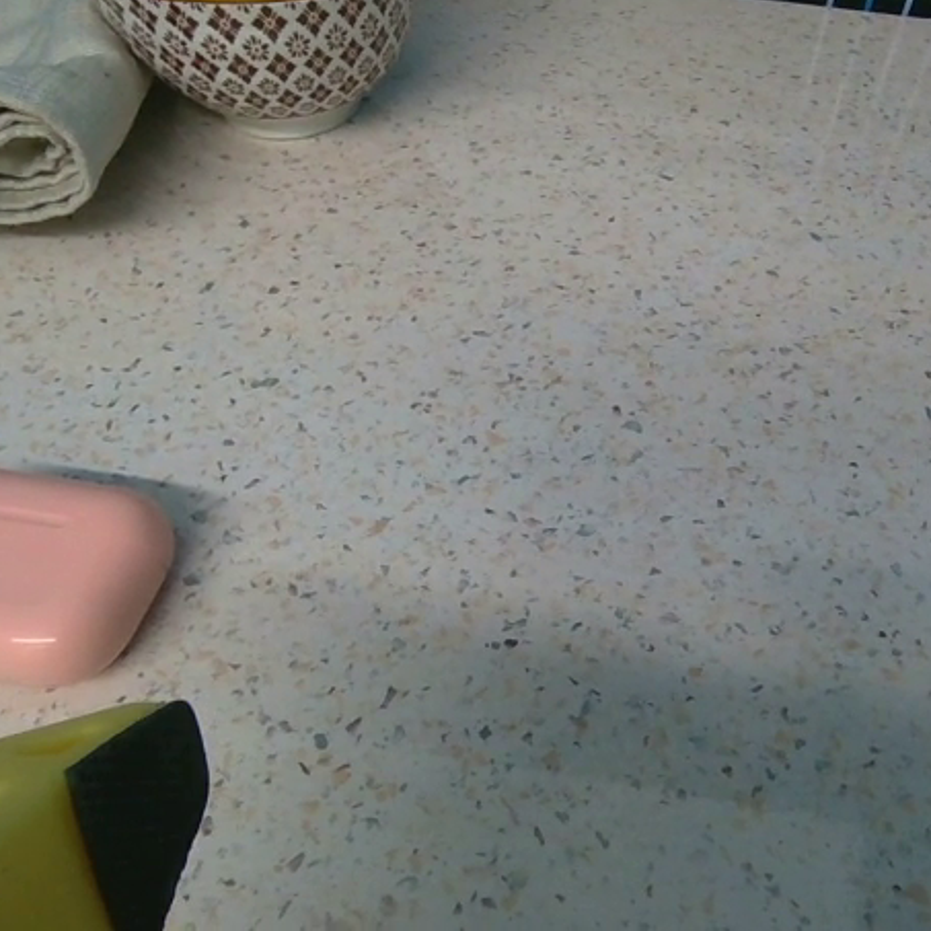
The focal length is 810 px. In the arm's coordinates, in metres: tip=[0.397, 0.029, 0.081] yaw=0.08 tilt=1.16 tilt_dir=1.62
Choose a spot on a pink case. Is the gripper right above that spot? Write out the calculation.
Pink case: at (29, 572)
Spot straight below the gripper: (566, 881)
Error right in the image ≈ -0.106 m
Error up in the image ≈ 0.050 m
Image right, in the arm's axes = (cos(yaw), sin(yaw)) = (cos(0.08), sin(0.08)) = (0.997, 0.080)
Image up, in the arm's axes = (-sin(yaw), cos(yaw)) = (-0.080, 0.997)
Move = error right × image right + error up × image up = -0.106 × (0.997, 0.080) + 0.050 × (-0.080, 0.997) = (-0.110, 0.041) m
Target = tip + move = (0.397, 0.029) + (-0.110, 0.041) = (0.287, 0.070) m
Length of the move = √((-0.110)² + 0.041²) = 0.117 m
Lined up (within 0.02 m)? 0.117 ≥ 0.02, so no
